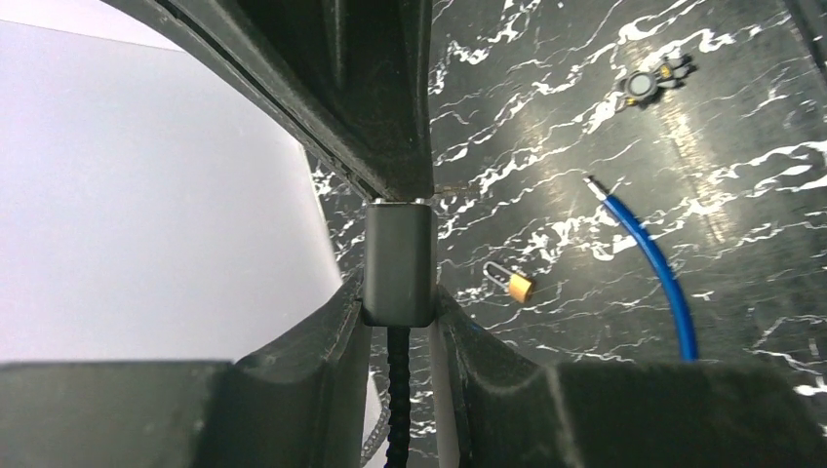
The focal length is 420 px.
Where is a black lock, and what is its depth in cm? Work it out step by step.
Pixel: (400, 223)
Edges: (398, 325), (402, 203)
Apparent size = sqrt((402 - 398)^2 + (325 - 203)^2) = 122 px
Actual size: about 3.0 cm
Distance from the camera = focal length * actual size / apparent size = 420 * 3.0 / 122 = 10.3 cm
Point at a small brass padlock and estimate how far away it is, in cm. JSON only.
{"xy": [518, 288], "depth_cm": 52.8}
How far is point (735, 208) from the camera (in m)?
0.37
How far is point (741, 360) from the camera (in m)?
0.38
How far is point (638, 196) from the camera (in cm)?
42.3
